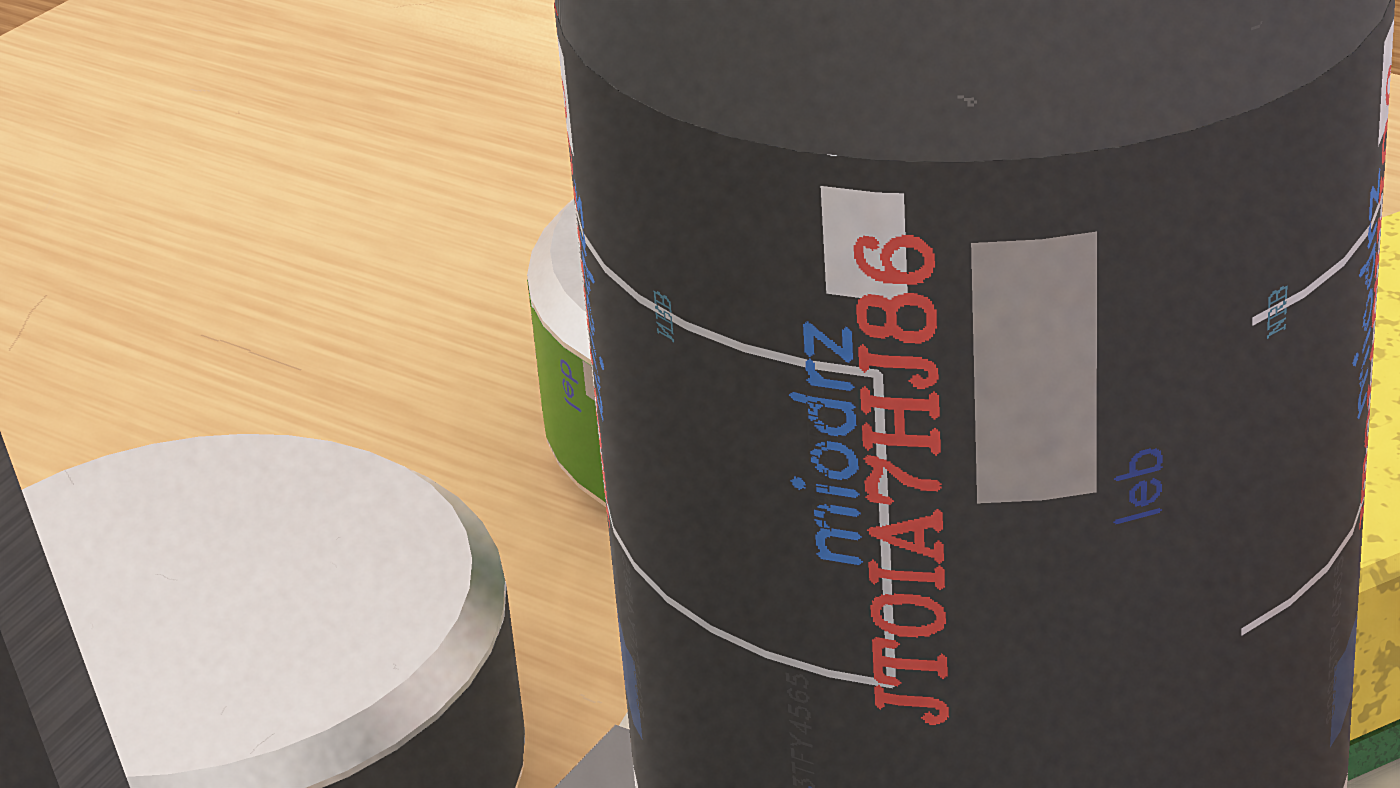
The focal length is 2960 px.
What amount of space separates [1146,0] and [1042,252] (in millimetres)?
23

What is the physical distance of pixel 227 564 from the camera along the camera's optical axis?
1.313ft

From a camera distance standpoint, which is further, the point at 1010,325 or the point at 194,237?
the point at 194,237

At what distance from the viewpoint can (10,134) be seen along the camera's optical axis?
59.5 centimetres

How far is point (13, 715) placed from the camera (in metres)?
0.293

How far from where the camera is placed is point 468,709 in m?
0.383

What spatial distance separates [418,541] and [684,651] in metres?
0.124

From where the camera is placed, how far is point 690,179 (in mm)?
251

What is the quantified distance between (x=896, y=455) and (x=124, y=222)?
33.2cm

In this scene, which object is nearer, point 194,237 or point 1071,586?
point 1071,586

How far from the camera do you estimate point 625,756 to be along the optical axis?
0.387 m

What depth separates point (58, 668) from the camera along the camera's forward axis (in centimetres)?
29.9

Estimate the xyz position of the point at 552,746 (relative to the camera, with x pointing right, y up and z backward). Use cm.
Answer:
(-2.1, -5.0, -41.8)

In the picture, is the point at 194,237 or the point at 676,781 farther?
the point at 194,237

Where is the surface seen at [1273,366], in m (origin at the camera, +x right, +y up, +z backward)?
(0.050, 0.002, -0.258)

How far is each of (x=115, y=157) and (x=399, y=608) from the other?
0.726 feet

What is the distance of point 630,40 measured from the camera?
0.249m

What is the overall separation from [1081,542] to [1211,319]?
2.3 cm

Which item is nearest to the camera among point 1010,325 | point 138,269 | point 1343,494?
point 1010,325

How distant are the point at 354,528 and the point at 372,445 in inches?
3.28

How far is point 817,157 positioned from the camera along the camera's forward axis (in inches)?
9.51

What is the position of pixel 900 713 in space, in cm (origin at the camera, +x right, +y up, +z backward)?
(1.8, -2.9, -27.0)

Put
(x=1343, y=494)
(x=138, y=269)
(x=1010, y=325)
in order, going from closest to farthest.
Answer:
(x=1010, y=325) → (x=1343, y=494) → (x=138, y=269)
